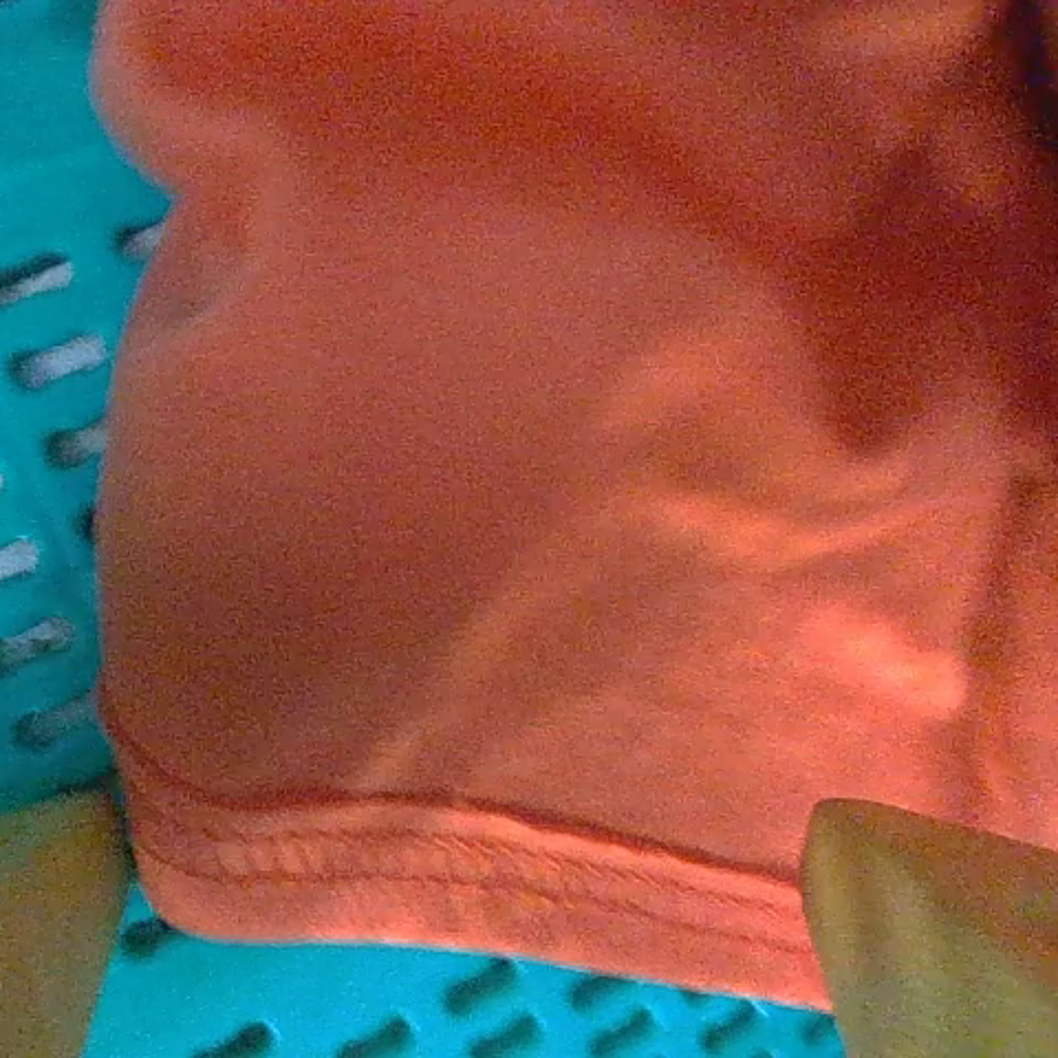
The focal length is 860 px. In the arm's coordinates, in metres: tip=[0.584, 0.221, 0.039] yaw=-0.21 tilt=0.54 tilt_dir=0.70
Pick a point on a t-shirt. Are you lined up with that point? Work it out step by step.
T-shirt: pixel (583, 486)
Going straight down, the gripper lands at: (428, 804)
Error right in the picture ≈ 0.017 m
Error up in the picture ≈ 0.038 m
Picture right, in the arm's axes = (cos(yaw), sin(yaw)) = (cos(-0.21), sin(-0.21)) = (0.978, -0.208)
Picture up, in the arm's axes = (-sin(yaw), cos(yaw)) = (0.208, 0.978)
Move = error right * picture right + error up * picture up = 0.017 * (0.978, -0.208) + 0.038 * (0.208, 0.978) = (0.025, 0.034) m
Target = tip + move = (0.584, 0.221) + (0.025, 0.034) = (0.609, 0.255) m
Distance to move = sqrt(0.025^2 + 0.034^2) = 0.042 m
Lined up (within 0.02 m)? 0.042 >= 0.02, so no
